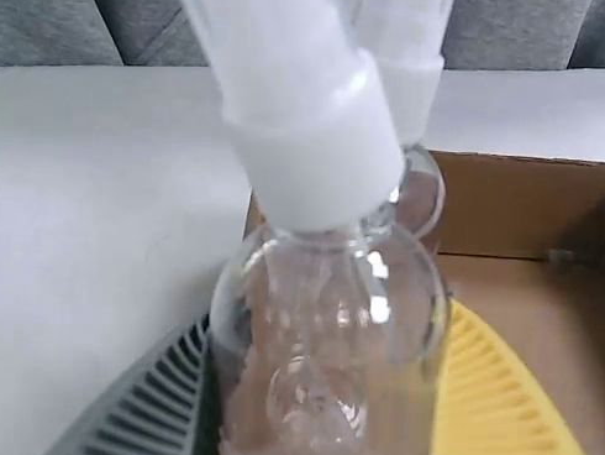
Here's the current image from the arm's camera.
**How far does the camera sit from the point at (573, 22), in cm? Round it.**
38

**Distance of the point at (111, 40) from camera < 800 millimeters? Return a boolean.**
true

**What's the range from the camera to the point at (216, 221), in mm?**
269

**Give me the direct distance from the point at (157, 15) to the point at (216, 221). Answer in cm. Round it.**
16

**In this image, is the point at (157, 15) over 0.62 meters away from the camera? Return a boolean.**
false

